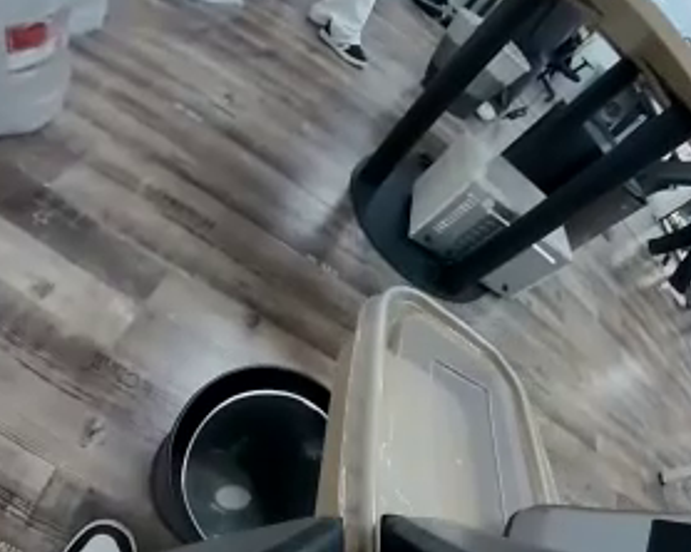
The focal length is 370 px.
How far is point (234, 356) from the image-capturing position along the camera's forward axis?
2.276 feet

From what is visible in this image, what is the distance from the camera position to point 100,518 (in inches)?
17.49

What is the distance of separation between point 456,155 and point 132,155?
0.863m

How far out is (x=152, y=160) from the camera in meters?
0.843

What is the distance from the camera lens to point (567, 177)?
4.246 ft

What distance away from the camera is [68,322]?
57.4 cm

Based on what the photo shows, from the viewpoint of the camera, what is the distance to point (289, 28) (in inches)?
62.41

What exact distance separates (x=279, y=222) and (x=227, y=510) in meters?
0.649

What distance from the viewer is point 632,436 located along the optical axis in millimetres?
1366

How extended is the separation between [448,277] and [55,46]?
1.130 metres

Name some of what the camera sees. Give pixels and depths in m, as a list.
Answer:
- black trash bin (234, 476): 0.550 m

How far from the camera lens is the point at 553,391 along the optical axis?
117.5 cm

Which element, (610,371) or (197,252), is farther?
(610,371)

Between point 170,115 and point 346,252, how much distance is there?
0.594 metres

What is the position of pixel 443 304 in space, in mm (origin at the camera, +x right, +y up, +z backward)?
(287, -80, -1088)

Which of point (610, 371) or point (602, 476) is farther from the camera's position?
point (610, 371)

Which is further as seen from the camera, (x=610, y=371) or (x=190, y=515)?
(x=610, y=371)

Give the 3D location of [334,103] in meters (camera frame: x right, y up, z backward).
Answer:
(-0.044, 0.647, -1.390)
